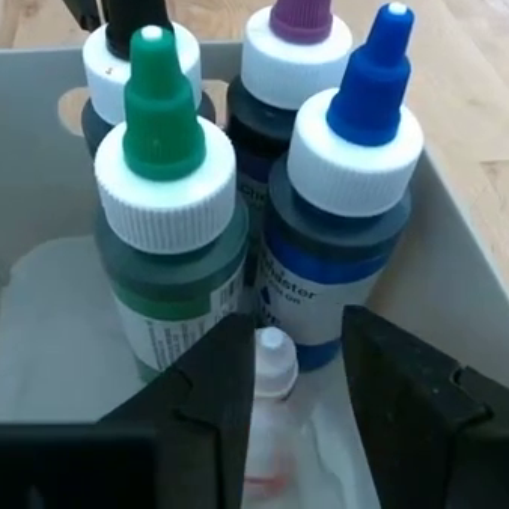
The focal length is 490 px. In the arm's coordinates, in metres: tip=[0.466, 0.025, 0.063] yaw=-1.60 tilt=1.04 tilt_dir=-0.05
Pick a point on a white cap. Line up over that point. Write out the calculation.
White cap: at (348, 176)
Where the gripper would land: (289, 371)
Gap right in the image: about 0.007 m
Gap up in the image: about 0.018 m
Image right, in the arm's axes = (cos(yaw), sin(yaw)) = (cos(-1.60), sin(-1.60)) = (-0.029, -1.000)
Image up, in the arm's axes = (-sin(yaw), cos(yaw)) = (1.000, -0.029)
Move = gap right * image right + gap up * image up = 0.007 * (-0.029, -1.000) + 0.018 * (1.000, -0.029) = (0.018, -0.008) m
Goal = tip + move = (0.466, 0.025) + (0.018, -0.008) = (0.484, 0.017) m
Distance to move = sqrt(0.018^2 + (-0.008)^2) = 0.01970 m
Lined up before moving (within 0.02 m)? 0.01970 < 0.02, so yes
